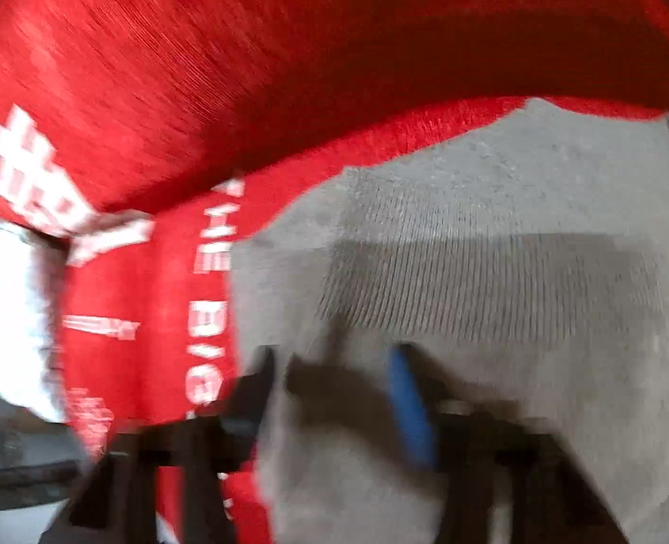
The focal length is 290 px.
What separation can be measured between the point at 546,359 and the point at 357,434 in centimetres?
9.0

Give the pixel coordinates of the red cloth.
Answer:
(198,73)

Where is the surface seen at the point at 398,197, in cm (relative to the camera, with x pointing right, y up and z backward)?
(3.3, 3.8, -14.4)

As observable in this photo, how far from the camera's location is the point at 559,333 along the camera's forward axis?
0.093 m

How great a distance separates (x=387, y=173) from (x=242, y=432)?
13.8 centimetres

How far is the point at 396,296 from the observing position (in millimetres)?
131

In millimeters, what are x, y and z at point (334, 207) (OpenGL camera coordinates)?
(0, 35, -156)

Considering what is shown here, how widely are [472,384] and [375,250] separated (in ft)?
0.250

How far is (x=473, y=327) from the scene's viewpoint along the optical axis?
0.112 metres

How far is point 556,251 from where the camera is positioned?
0.103 meters

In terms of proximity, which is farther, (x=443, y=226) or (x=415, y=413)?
(x=443, y=226)

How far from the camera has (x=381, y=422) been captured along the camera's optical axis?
0.118m

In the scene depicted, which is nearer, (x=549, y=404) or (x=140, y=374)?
(x=549, y=404)

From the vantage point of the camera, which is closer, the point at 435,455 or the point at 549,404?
the point at 435,455

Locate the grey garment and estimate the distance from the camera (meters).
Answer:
[507, 287], 0.109 meters

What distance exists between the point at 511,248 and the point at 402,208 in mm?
57

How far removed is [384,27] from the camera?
9.6 cm

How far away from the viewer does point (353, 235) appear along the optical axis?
0.146m

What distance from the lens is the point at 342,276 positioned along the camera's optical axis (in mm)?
142
